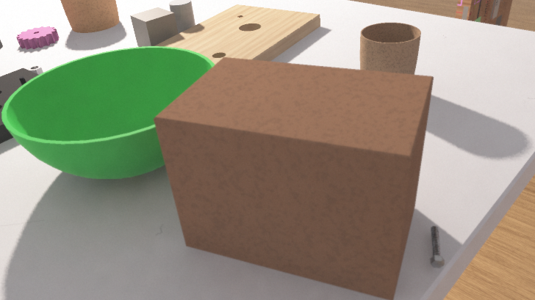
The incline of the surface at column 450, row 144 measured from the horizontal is 0 deg.
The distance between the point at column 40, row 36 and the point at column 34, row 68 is 8.6cm.
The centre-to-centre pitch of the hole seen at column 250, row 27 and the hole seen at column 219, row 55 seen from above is 8.3cm.
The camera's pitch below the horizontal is 34 deg.
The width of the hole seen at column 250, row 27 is 2.6cm.
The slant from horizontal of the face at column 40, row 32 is 1 deg.
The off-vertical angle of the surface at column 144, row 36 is 0 deg.
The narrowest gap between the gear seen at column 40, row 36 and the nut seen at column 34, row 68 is 7.8cm.
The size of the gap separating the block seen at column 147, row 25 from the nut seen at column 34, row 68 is 11.0cm.
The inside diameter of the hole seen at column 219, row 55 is 1.4cm.
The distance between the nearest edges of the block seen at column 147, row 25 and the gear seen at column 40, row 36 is 12.0cm.
